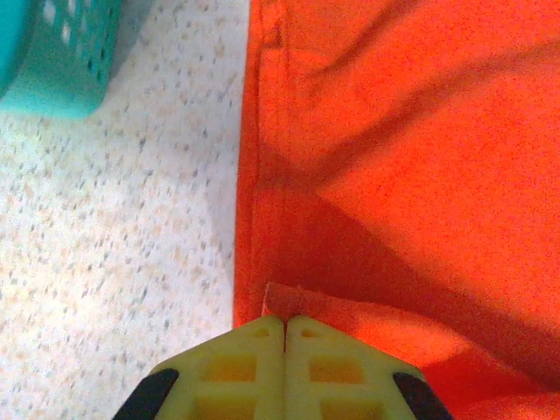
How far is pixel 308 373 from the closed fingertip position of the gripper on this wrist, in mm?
27

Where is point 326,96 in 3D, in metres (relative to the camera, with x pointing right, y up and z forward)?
(0.024, 0.059, 0.178)

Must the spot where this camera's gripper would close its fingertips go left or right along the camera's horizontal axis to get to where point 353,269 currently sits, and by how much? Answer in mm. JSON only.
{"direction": "right", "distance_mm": 37}

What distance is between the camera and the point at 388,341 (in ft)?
0.539

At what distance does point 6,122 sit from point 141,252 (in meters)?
0.101

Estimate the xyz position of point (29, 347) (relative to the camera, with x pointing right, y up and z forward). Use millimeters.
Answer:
(-132, -73, 177)

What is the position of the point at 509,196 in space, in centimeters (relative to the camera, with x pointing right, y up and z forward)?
(12.0, 0.7, 17.7)

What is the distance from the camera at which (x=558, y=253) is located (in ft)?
0.575

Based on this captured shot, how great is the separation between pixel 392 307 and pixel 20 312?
19.5 centimetres

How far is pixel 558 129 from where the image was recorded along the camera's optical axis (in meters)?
0.177

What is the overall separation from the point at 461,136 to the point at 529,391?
13.2 centimetres

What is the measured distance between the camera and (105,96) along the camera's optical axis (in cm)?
18.1

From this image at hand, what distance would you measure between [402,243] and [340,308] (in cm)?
4.7

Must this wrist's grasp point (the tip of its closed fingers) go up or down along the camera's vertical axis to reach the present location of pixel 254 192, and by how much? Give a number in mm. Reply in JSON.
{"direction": "up", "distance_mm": 43}

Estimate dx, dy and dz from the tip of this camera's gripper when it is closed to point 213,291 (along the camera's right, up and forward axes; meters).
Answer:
(-0.036, -0.009, 0.085)

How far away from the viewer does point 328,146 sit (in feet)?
0.581

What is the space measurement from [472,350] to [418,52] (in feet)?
0.509

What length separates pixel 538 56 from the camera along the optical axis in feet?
0.582

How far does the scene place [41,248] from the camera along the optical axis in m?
0.179

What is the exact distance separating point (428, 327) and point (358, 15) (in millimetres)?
165

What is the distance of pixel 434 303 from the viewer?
0.175 meters

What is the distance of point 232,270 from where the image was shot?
0.584 ft
